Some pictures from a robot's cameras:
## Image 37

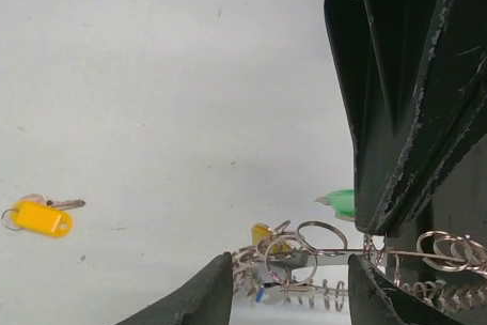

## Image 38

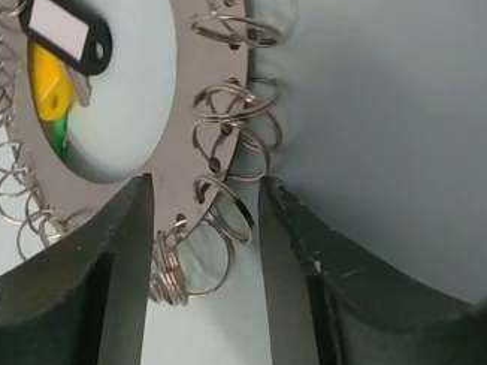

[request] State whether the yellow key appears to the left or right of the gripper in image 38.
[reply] left
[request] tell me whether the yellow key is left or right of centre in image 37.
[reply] left
